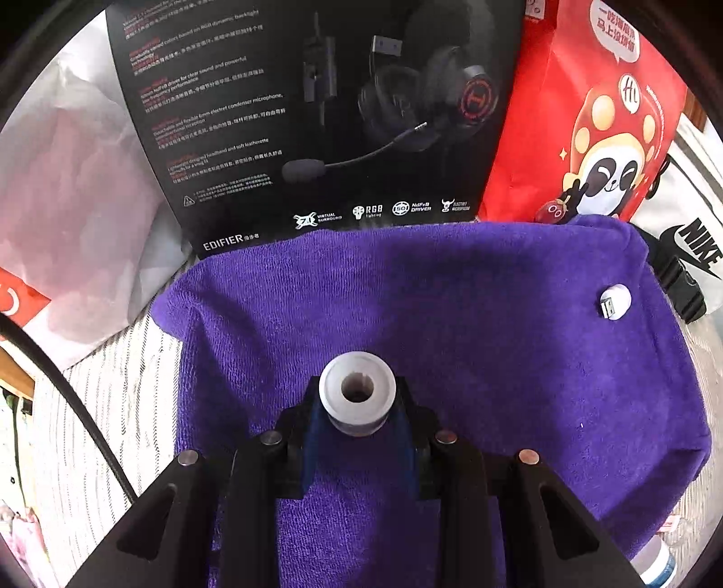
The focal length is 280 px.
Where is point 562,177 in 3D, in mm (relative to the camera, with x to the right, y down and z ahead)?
(144, -95, 137)

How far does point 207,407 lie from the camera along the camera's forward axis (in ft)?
0.326

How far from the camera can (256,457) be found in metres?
0.065

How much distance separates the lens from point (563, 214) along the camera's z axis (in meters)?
0.163

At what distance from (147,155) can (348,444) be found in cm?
17.9

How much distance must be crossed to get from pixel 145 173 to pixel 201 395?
0.428ft

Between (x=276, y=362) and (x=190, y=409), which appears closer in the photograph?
(x=190, y=409)

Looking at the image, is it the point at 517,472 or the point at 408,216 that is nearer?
the point at 517,472

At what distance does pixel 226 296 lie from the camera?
0.126 meters

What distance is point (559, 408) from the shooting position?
116mm

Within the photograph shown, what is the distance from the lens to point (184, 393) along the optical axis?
9.6cm

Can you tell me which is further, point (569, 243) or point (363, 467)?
point (569, 243)

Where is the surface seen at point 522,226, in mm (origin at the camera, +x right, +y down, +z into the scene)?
(101, -53, 141)

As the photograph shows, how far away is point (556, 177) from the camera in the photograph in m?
0.138

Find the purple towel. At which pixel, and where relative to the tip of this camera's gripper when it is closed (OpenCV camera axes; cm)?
(452, 316), offset (5.2, -3.3, 1.4)

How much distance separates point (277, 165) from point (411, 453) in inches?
5.74

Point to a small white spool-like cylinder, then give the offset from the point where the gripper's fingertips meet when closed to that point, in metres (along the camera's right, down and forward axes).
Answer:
[356,388], offset (0.000, -0.005, -0.024)

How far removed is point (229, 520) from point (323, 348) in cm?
9.9

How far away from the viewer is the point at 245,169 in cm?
12.6

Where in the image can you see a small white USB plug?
(614, 303)
